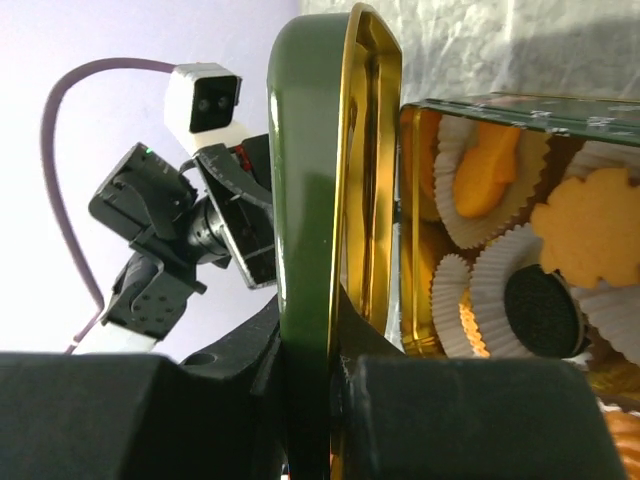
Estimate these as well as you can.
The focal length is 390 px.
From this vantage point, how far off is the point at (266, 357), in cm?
Around 7.8 centimeters
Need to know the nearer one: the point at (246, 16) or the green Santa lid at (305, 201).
The green Santa lid at (305, 201)
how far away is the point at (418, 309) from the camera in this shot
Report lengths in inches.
Around 10.4 inches
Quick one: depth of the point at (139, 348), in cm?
Around 37.2 centimeters
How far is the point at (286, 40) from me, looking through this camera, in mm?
Around 85 millimeters
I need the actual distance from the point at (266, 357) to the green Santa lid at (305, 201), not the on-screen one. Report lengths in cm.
Around 3.3 centimeters
